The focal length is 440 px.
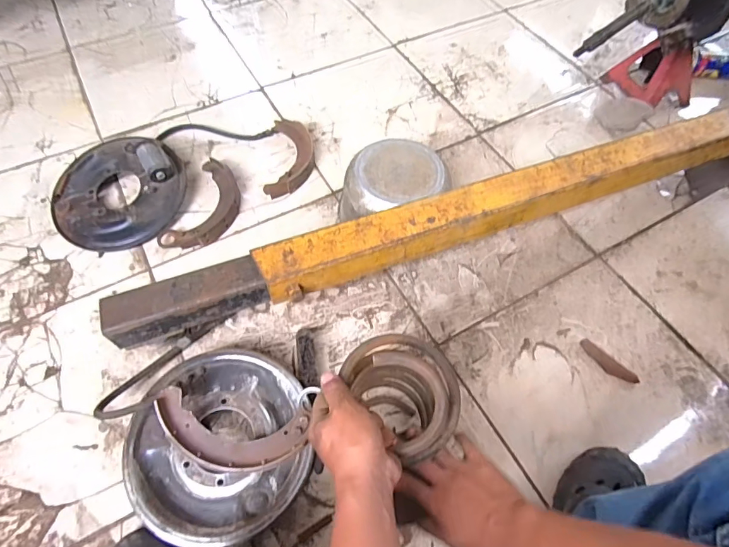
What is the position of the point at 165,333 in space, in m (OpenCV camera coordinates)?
(-0.304, 0.091, 0.666)

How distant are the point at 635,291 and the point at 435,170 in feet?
1.51

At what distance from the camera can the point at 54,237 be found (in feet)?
2.85

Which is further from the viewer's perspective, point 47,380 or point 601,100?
point 601,100

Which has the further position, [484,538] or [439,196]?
[439,196]

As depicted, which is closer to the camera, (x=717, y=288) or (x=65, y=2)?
(x=717, y=288)

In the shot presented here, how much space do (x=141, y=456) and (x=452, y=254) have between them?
0.64m

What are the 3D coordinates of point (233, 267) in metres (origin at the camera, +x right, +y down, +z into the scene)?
(-0.201, -0.009, 0.669)

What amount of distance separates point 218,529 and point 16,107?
107.1 cm

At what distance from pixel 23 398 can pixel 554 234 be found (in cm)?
102.4

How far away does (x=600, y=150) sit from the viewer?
81.4cm

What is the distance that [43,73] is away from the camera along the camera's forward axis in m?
1.12

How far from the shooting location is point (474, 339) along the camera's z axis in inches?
31.38

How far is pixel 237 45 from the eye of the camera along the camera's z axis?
1202mm

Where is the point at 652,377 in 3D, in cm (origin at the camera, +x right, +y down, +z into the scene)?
(50.4, 18.2, 76.3)

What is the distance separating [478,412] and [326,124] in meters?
0.73

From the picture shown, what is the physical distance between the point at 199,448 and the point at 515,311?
23.09 inches

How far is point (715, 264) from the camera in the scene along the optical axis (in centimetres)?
88.7

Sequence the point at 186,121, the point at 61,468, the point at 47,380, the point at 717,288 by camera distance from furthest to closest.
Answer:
1. the point at 186,121
2. the point at 717,288
3. the point at 47,380
4. the point at 61,468

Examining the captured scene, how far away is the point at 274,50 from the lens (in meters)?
1.20

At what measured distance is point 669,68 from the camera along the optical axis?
1042 millimetres

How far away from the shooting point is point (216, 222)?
0.87m

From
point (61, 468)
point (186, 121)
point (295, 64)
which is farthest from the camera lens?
point (295, 64)
